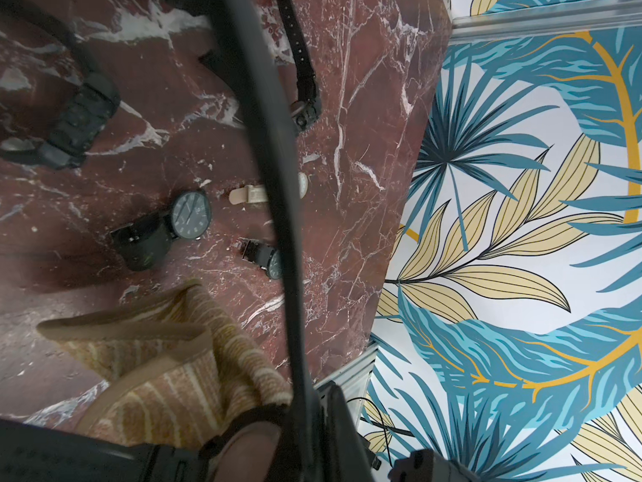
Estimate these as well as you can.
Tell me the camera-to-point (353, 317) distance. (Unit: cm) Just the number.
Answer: 59.7
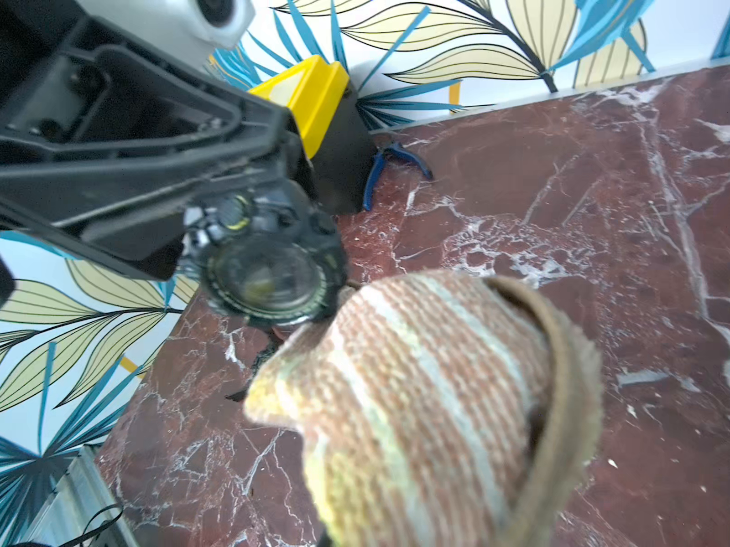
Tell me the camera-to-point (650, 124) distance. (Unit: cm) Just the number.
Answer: 32.3
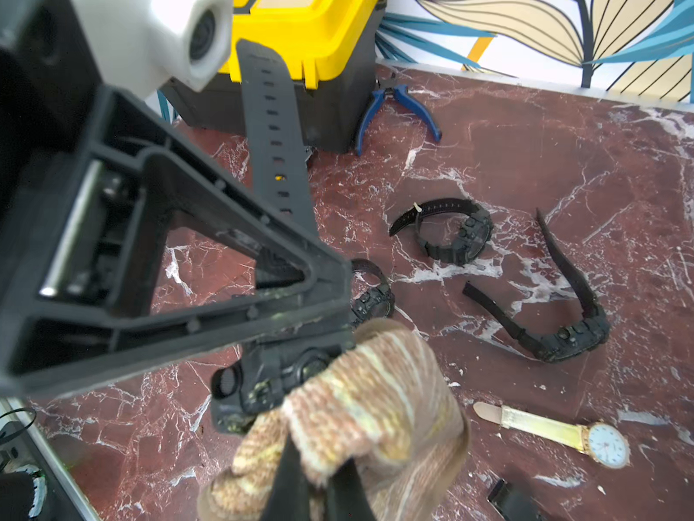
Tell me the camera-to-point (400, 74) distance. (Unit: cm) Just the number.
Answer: 49.5
